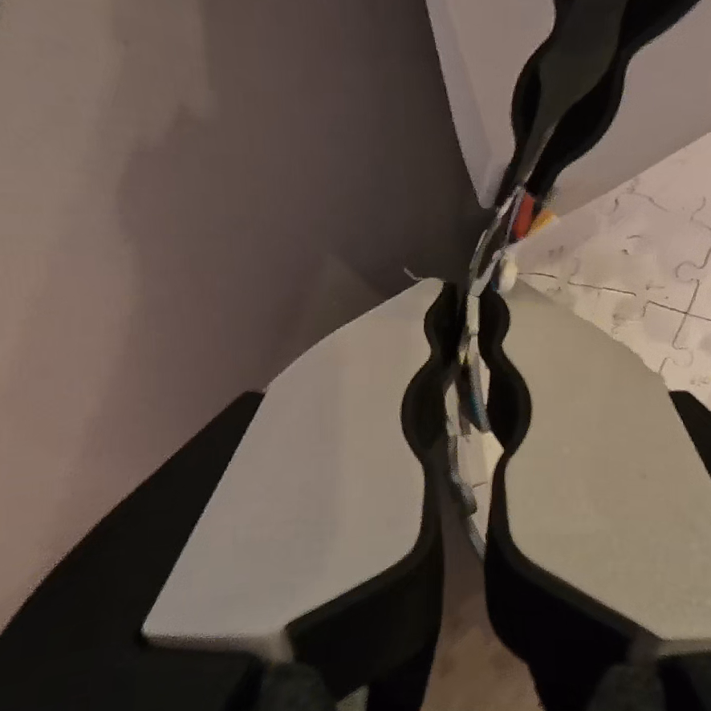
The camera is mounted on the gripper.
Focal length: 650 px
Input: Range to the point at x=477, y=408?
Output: About 11.5 cm.
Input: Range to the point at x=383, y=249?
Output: About 15.3 cm.
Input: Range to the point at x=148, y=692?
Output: About 6.4 cm.
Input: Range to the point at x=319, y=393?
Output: About 9.6 cm.
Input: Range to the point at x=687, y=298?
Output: About 15.9 cm.
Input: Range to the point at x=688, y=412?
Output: About 8.3 cm.
